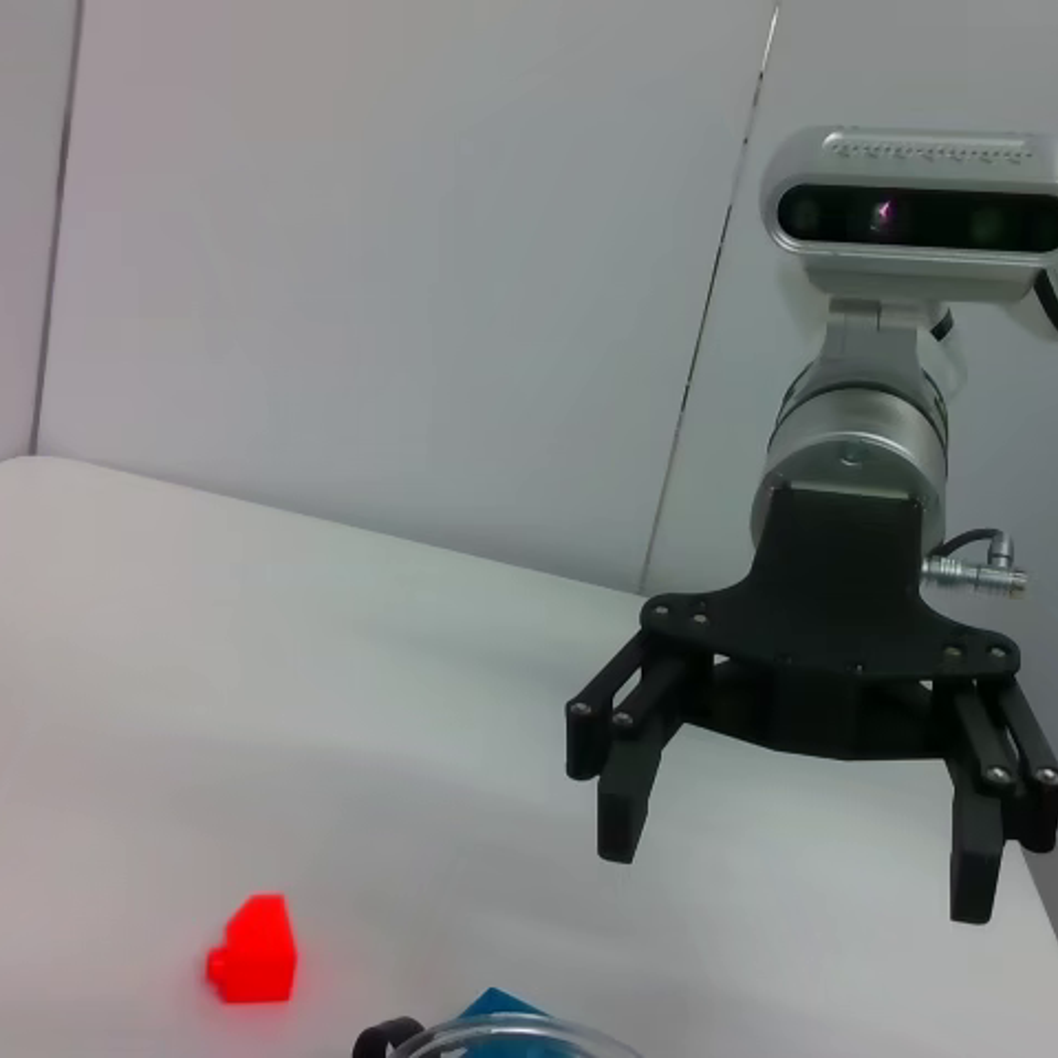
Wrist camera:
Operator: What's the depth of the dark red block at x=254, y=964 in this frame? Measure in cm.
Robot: Roughly 38.3cm from the viewpoint.
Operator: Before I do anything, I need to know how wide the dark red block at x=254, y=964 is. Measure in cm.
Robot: It measures about 2.4cm.
